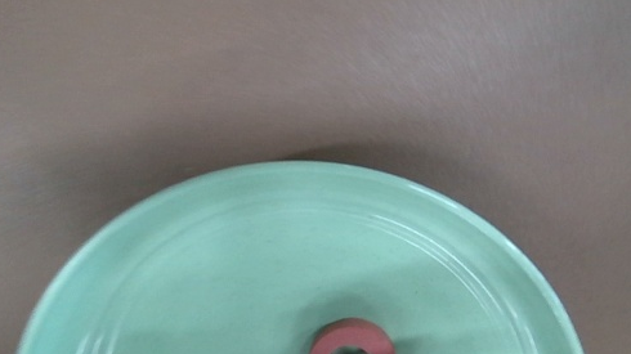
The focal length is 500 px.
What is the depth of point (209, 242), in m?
0.177
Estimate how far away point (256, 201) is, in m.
0.171
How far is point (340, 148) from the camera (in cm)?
17.7
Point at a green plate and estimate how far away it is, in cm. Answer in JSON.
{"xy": [209, 287], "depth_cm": 18.2}
